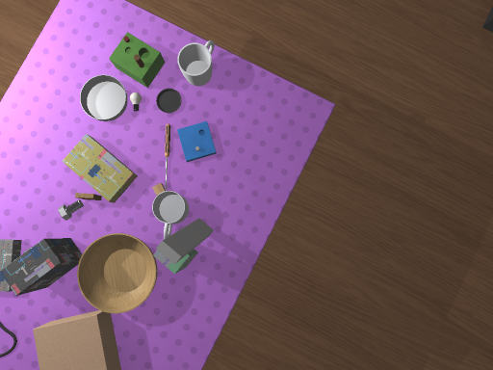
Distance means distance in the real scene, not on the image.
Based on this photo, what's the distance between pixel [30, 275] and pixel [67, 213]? 0.179 m
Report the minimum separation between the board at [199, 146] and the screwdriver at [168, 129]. 0.017 m
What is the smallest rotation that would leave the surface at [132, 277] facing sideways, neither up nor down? 90 deg
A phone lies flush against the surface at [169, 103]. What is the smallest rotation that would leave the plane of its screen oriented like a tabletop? 0 deg
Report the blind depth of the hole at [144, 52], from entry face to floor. 0.029 m
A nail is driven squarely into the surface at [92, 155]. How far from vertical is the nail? 0 deg
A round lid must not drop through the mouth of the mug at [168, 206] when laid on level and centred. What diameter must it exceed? 0.069 m
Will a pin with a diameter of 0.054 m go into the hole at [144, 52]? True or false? false
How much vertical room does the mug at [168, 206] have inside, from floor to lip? 0.073 m
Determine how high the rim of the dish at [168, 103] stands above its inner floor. 0.007 m
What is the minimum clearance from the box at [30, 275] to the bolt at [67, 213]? 0.041 m
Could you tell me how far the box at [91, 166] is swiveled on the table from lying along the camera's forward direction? 50 deg
